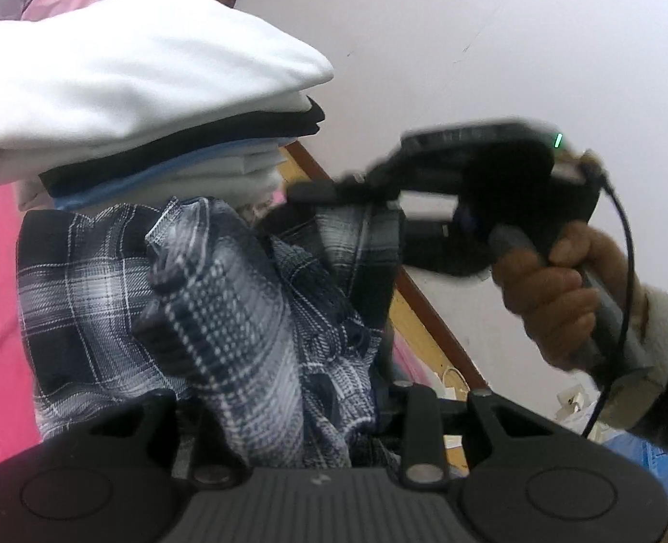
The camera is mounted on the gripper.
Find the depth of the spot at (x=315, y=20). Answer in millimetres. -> about 1091 millimetres
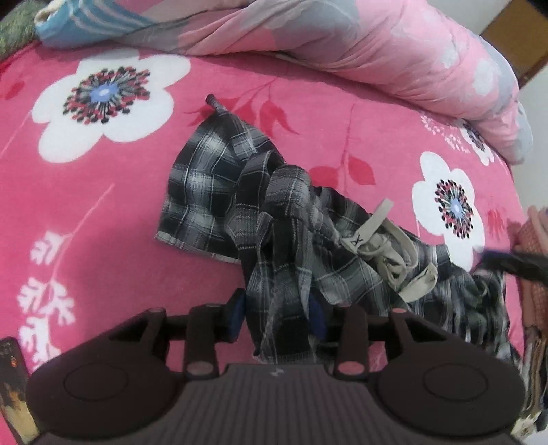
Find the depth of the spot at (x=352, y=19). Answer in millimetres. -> about 262 millimetres
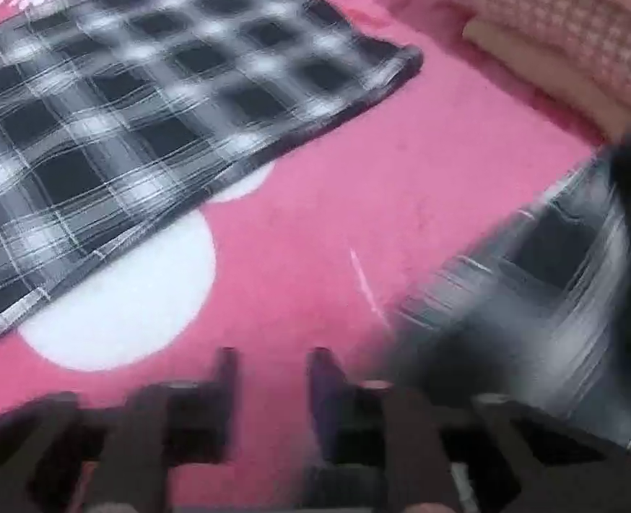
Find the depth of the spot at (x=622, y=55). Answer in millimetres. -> about 315 millimetres
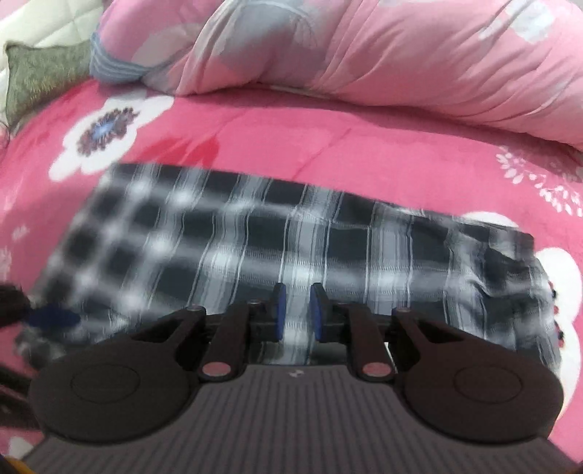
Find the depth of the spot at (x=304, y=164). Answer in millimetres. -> about 248 millimetres
